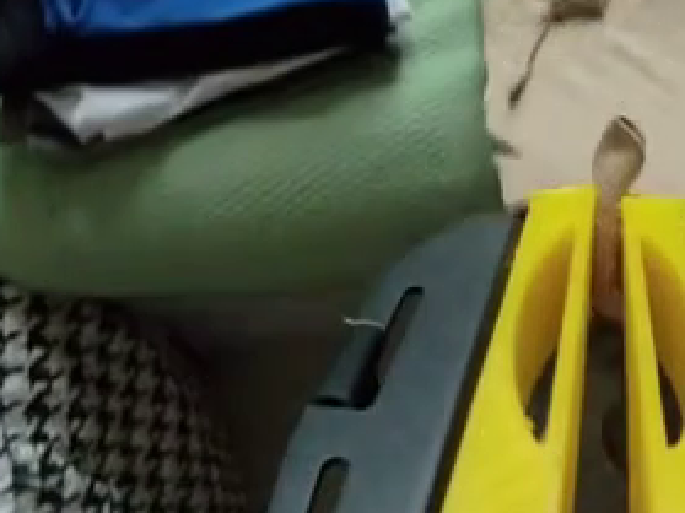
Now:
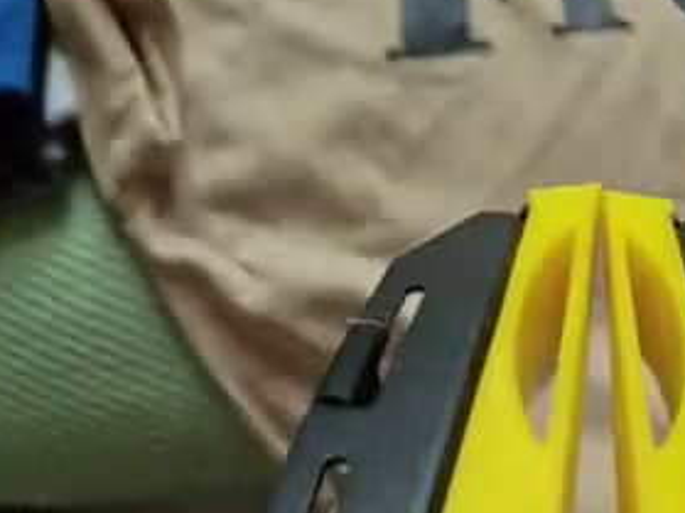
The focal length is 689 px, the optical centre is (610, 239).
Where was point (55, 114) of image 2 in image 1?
[395, 15]
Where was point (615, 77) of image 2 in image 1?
out of view
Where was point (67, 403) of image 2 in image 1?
[393, 191]
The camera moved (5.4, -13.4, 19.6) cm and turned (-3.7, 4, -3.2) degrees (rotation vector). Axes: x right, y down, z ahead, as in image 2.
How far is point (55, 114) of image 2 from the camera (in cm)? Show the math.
In image 1: (395, 15)
Lens distortion: too large to triangulate
Estimated depth ≈ 21.9 cm
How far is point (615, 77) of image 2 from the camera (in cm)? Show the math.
In image 1: out of view, so can't triangulate
Estimated depth ≈ 30.2 cm
